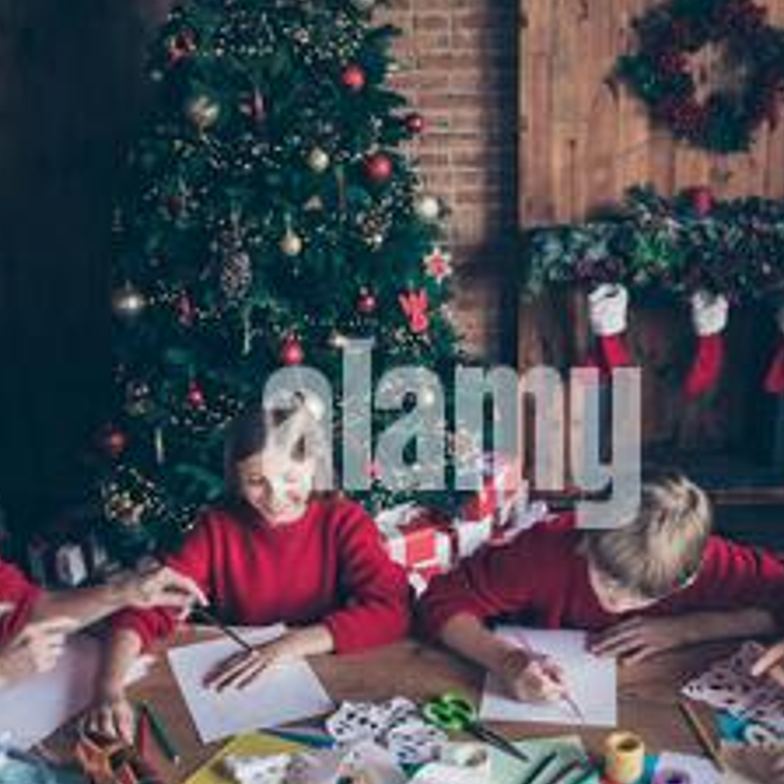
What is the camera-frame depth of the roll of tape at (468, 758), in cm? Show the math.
Edges: (440, 758), (490, 758)
Physical size parallel to the image plane ~ 7.6 cm
Apparent size = 490 - 440 = 50 px
Focal length ~ 1150 px
Distance = focal length * physical size / apparent size = 1150 * 7.6 / 50 = 174.8 cm
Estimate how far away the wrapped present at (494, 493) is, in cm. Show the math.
Edges: (497, 451), (498, 524)
Physical size parallel to the image plane ~ 26.0 cm
Apparent size = sqrt((498 - 497)**2 + (524 - 451)**2) = 73 px
Distance = focal length * physical size / apparent size = 1150 * 26.0 / 73 = 409.6 cm
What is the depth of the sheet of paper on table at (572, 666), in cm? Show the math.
Edges: (484, 680), (617, 680)
Physical size parallel to the image plane ~ 22.8 cm
Apparent size = 617 - 484 = 133 px
Distance = focal length * physical size / apparent size = 1150 * 22.8 / 133 = 197.1 cm
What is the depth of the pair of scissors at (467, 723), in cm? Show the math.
Edges: (422, 707), (527, 753)
Physical size parallel to the image plane ~ 18.8 cm
Apparent size = sqrt((527 - 422)**2 + (753 - 707)**2) = 115 px
Distance = focal length * physical size / apparent size = 1150 * 18.8 / 115 = 188.0 cm
